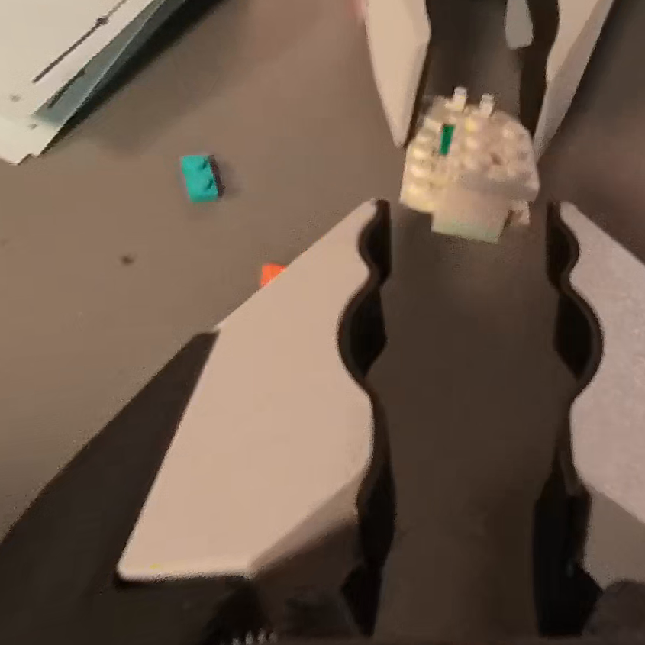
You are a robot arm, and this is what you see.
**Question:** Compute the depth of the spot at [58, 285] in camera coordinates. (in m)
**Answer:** 0.185 m

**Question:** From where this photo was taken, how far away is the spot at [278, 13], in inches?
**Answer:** 9.6 in

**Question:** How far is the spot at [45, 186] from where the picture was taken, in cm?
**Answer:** 20.0 cm

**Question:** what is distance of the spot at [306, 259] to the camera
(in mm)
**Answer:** 115 mm

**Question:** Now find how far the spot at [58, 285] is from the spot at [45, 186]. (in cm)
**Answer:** 3.4 cm

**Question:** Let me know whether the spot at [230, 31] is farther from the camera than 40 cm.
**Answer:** No

